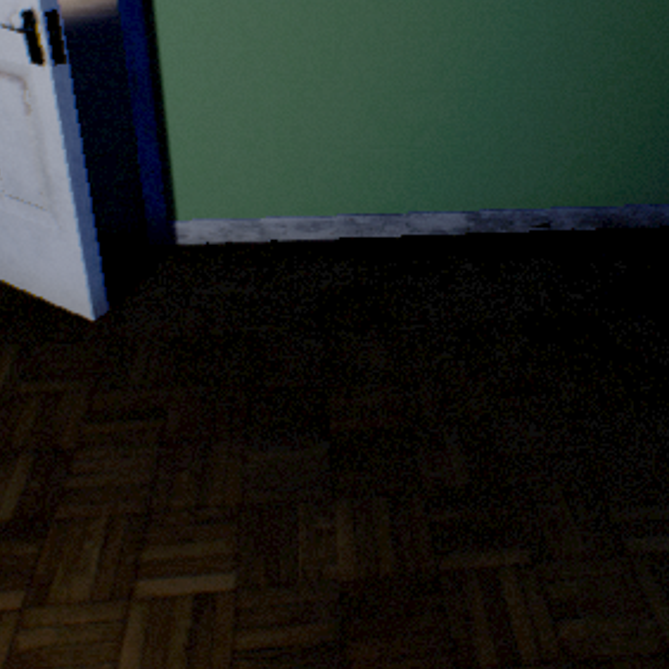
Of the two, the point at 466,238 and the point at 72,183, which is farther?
the point at 466,238

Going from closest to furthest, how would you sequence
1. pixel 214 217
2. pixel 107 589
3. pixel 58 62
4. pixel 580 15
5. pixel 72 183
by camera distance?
pixel 107 589 < pixel 58 62 < pixel 72 183 < pixel 580 15 < pixel 214 217

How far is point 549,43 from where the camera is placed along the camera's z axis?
285 centimetres

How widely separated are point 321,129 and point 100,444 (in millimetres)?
1444

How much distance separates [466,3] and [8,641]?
2435mm

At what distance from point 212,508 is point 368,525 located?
0.43 m

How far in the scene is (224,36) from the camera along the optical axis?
2.77 m

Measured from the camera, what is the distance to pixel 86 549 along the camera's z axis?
7.11 ft

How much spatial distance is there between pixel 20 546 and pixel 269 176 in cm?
163

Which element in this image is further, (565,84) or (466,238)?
(466,238)

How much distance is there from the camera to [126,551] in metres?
2.16

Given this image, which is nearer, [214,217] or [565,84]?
[565,84]

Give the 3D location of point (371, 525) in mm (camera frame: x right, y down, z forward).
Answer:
(109, 479, 2197)

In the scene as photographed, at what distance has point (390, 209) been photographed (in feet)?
10.8

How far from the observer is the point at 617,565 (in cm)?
208

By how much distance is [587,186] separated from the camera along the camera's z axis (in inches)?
129

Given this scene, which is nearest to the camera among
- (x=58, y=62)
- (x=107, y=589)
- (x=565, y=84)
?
(x=107, y=589)

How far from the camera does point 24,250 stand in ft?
9.55

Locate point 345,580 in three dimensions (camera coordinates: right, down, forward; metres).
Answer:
(0.04, 0.58, 2.08)

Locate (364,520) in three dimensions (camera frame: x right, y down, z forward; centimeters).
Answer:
(9, 47, 221)

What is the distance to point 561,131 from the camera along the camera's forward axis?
3.10m

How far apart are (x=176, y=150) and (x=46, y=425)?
118 cm

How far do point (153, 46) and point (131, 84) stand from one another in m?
0.18
